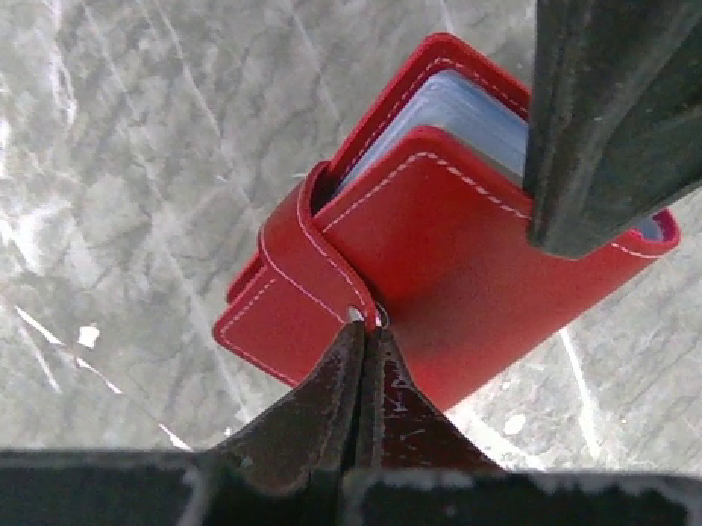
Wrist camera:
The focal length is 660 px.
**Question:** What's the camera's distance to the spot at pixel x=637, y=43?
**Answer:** 0.070 m.

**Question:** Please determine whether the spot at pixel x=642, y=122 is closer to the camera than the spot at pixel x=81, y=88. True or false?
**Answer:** True.

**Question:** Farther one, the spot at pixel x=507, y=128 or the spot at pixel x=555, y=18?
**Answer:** The spot at pixel x=507, y=128.

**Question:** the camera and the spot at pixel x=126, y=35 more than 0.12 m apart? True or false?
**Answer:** True.

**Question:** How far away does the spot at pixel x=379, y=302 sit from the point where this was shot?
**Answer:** 0.149 m.

